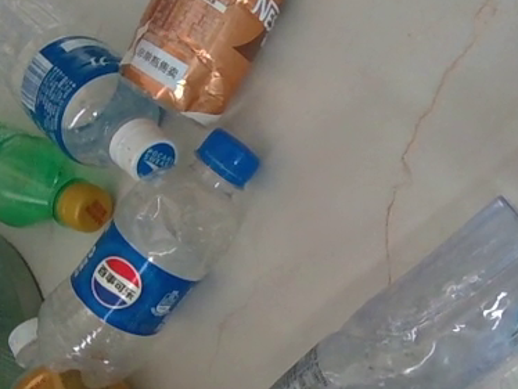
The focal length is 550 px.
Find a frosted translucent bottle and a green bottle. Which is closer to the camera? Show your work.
Frosted translucent bottle: pixel (496, 288), depth ≈ 19.8 cm
Green bottle: pixel (10, 173), depth ≈ 33.1 cm
Compare the depths: 19.8 < 33.1
Closer to the camera: frosted translucent bottle
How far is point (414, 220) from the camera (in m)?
0.26
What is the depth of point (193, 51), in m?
0.26
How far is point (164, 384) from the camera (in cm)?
33.3
